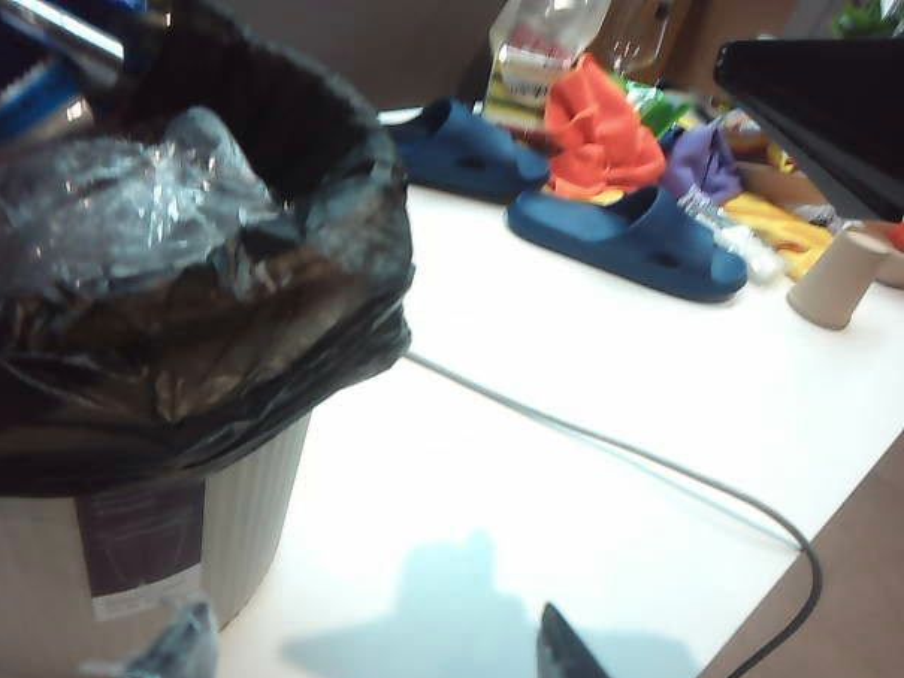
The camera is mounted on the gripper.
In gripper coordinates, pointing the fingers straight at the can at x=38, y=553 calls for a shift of 13.4 cm to the left and 9.8 cm down.
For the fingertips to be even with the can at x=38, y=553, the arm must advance 11.2 cm.
